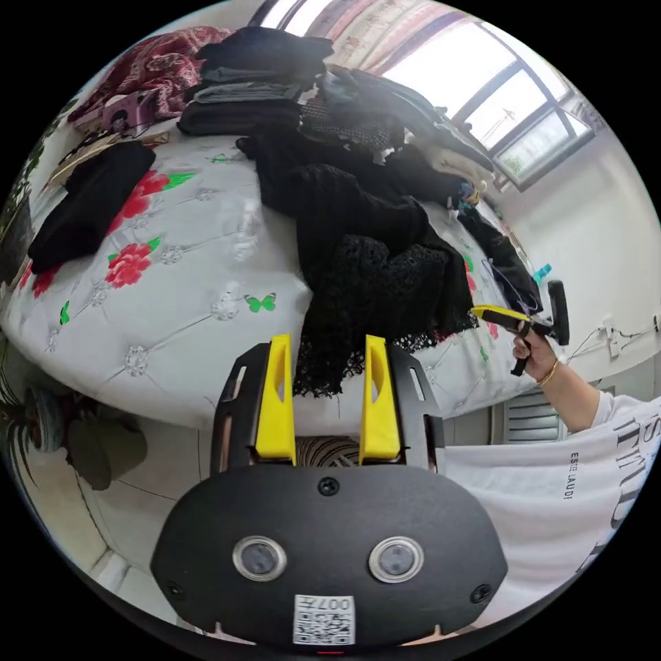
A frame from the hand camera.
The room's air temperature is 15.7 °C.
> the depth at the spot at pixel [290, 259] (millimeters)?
276 mm.
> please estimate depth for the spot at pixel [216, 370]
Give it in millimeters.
189 mm.
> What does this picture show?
A fisheye view past a black and yellow gripper shows a bed with a floral cover and dark clothes piled on it, while a person on the right holds another yellow and black tool.
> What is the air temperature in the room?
15.7 °C
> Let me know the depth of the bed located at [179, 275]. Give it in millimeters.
202 mm.
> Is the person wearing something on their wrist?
Yes, a bracelet.
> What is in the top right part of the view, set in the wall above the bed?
It is a window with dark frames.
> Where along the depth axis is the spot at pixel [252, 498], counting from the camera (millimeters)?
41 mm.
